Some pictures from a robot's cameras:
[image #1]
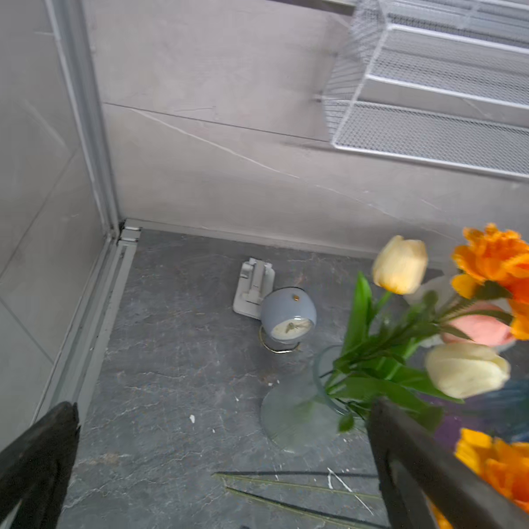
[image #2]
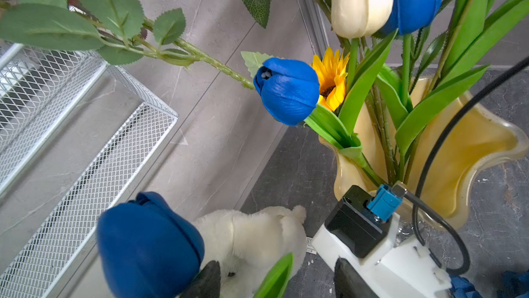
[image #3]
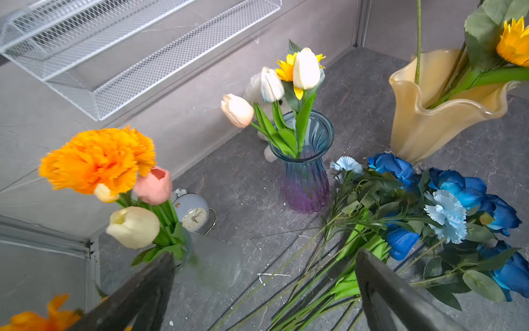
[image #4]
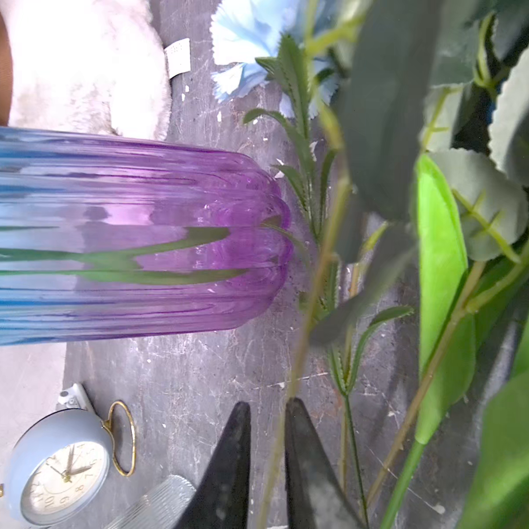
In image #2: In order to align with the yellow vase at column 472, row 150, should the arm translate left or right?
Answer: Confirmed: right.
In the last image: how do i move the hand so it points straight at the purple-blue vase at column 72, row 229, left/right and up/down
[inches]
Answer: It needs 2.8 in to the left and 1.8 in up.
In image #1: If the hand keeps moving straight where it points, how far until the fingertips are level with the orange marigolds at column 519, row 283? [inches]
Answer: 3.7 in forward.
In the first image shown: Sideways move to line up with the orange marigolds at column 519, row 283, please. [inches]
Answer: Looks like 7.2 in to the right.
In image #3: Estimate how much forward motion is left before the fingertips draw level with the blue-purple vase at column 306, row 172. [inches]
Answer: Approximately 8.6 in.
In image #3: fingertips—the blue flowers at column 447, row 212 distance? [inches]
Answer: approx 13.2 in
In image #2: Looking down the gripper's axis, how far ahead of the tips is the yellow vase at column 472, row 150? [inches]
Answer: It's 3.1 in.
